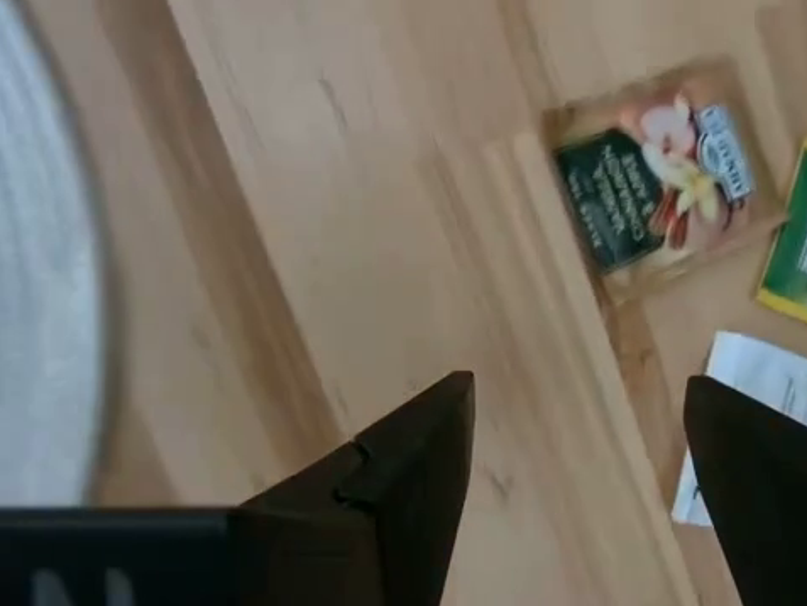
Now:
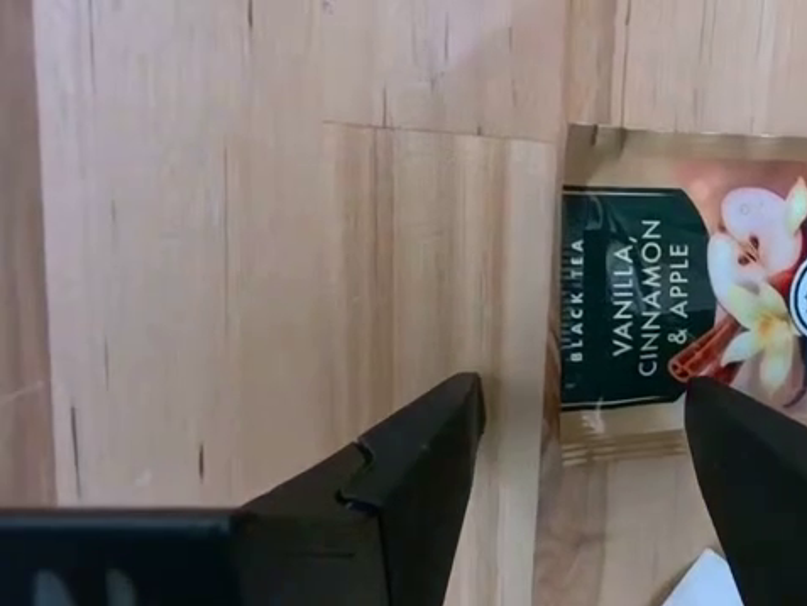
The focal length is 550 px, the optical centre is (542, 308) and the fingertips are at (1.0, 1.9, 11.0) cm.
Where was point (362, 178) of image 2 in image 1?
[439, 188]
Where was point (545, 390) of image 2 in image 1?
[589, 270]
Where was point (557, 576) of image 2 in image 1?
[638, 379]
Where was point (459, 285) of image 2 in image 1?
[516, 231]
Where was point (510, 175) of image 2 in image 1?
[518, 157]
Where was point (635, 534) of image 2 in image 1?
[671, 338]
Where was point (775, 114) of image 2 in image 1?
[648, 64]
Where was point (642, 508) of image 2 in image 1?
[669, 322]
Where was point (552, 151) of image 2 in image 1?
[536, 134]
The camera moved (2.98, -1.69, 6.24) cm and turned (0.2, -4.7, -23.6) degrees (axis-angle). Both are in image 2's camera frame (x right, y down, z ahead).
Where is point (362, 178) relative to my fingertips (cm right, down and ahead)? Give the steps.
Match in image 1: (439, 188)
Lens distortion: small
Without the rotation = (439, 188) rotated by (-0.2, 4.7, 23.6) degrees = (539, 169)
Parallax in x = 539 - 362 = 177 px
Pixels from centre = 539 - 542 = -3 px
Depth = (focal length · move right - pixels from centre · move ahead) / parallax = (550 · 2.98 - (-3) · 6.24) / 177 = (1639 - (-18.72)) / 177 = 1657.72 / 177 = 9.4 cm
Right of the camera = (x - centre x) · depth / focal length = (362 - 542) · 9.4 / 550 = -3.1 cm
Down from the camera = (y - centre y) · depth / focal length = (178 - 308) · 9.4 / 550 = -2.2 cm
Offset = (right, down, depth) - fingertips = (-3.1, -2.2, 9.4) - (1.0, 1.9, 11.0) = (-4.1, -4.1, -1.6) cm
Between the fingers? no
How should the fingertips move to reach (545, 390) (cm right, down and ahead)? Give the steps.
Match in image 1: (589, 270)
Lens distortion: small
Without the rotation = (589, 270) rotated by (-0.2, 4.7, 23.6) degrees = (645, 303)
Parallax in x = 645 - 545 = 100 px
Pixels from centre = 645 - 542 = 103 px
Depth = (focal length · move right - pixels from centre · move ahead) / parallax = (550 · 2.98 - 103 · 6.24) / 100 = (1639 - 642.72) / 100 = 996.28 / 100 = 10.0 cm
Right of the camera = (x - centre x) · depth / focal length = (545 - 542) · 10.0 / 550 = 0.1 cm
Down from the camera = (y - centre y) · depth / focal length = (390 - 308) · 10.0 / 550 = 1.5 cm
Offset = (right, down, depth) - fingertips = (0.1, 1.5, 10.0) - (1.0, 1.9, 11.0) = (-0.9, -0.4, -1.0) cm
Between the fingers? yes
